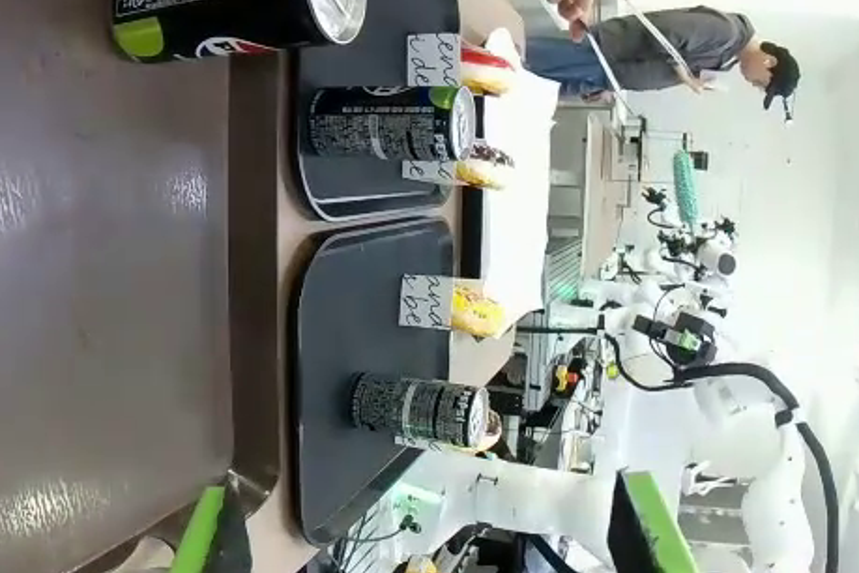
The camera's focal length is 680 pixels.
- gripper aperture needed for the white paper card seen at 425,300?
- Probably around 5.1 centimetres.
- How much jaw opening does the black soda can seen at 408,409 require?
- Maybe 4.8 centimetres.
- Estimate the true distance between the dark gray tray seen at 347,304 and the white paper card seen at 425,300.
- About 13.1 centimetres apart.
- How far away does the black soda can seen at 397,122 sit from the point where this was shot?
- Looks like 43.7 centimetres.
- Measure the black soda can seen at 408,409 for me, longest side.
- 11.2 centimetres, roughly.
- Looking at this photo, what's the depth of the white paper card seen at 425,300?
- Roughly 68.3 centimetres from the viewpoint.
